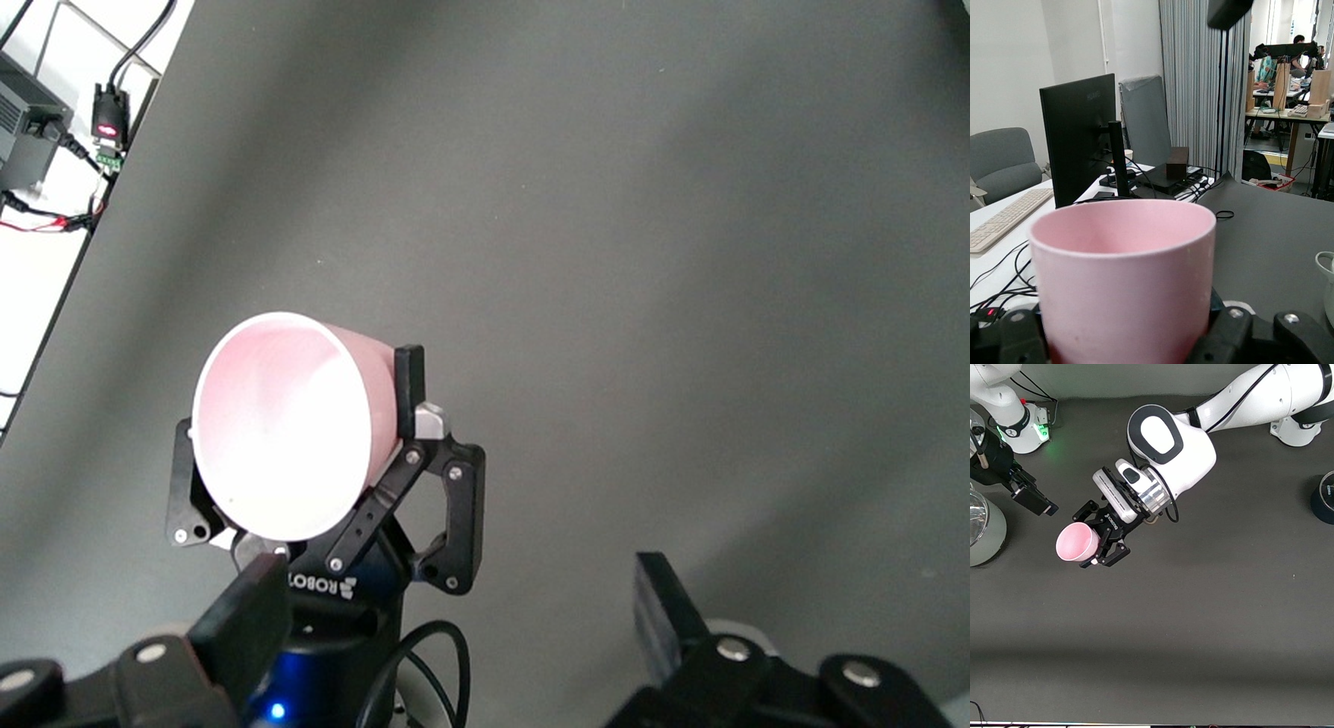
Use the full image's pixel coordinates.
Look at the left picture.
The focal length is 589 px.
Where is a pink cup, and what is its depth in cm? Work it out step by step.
Position in the image: (290, 426)
Endpoints: (194, 396), (386, 460)
Size in the image = √((386 − 194)² + (460 − 396)²) = 202 px
Physical size ≈ 8.1 cm
Distance from the camera = focal length × physical size ÷ size in the image = 589 × 8.1 ÷ 202 = 23.6 cm
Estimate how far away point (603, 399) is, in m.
0.661
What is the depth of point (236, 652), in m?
0.122
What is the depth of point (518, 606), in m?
0.791
